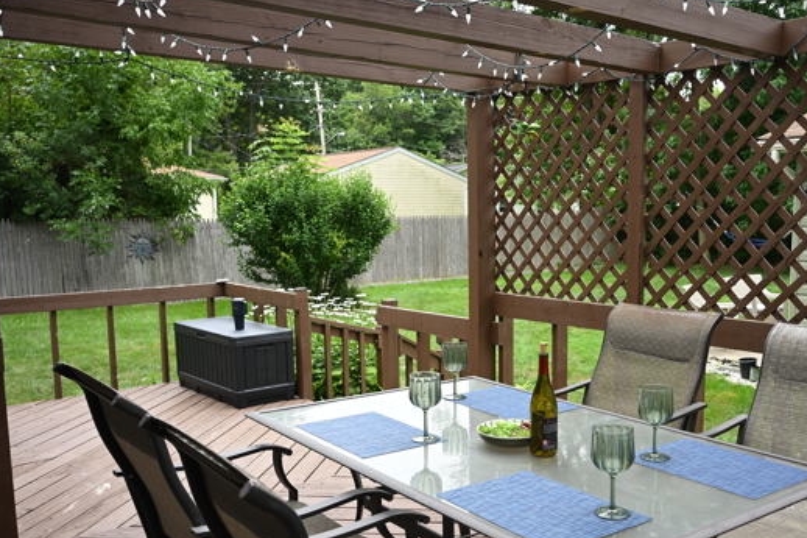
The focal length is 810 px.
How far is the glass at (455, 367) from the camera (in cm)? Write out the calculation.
Opposite edges: (454, 339), (454, 400)
Physical size ≈ 23.3 cm
Size in the image = 400 - 339 = 61 px
Depth = focal length · physical size / size in the image = 810 · 23.3 / 61 = 309.4 cm
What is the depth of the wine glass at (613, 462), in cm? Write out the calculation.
Opposite edges: (612, 423), (612, 520)
Physical size ≈ 22.8 cm
Size in the image = 520 - 423 = 97 px
Depth = focal length · physical size / size in the image = 810 · 22.8 / 97 = 190.4 cm
